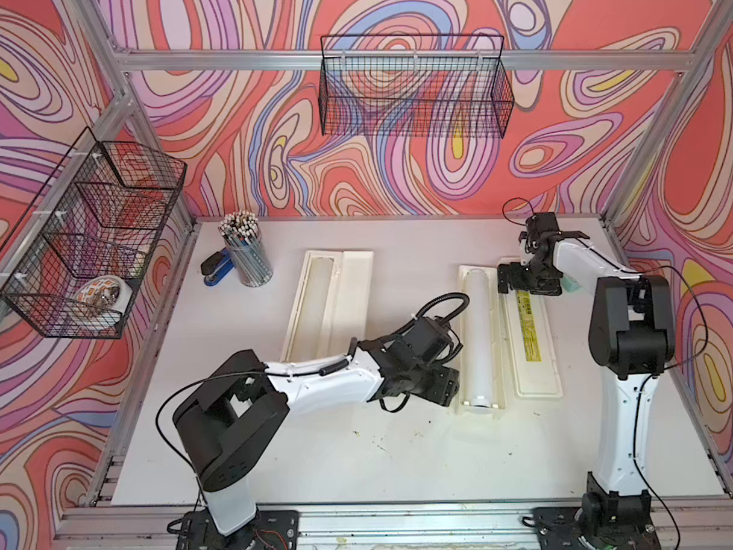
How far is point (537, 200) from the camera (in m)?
1.236
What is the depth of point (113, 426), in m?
0.918
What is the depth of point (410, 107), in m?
1.024
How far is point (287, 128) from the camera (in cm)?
105.5
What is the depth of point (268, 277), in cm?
108.7
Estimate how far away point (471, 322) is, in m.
0.978
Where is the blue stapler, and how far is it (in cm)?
(215, 268), 107.1 cm
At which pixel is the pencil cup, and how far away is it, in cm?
(240, 230), 95.0 cm
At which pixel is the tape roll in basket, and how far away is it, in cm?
(110, 290), 74.4 cm
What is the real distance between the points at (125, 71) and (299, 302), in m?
0.595
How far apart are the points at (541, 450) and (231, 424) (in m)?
0.618
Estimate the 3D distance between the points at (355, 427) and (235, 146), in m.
0.718
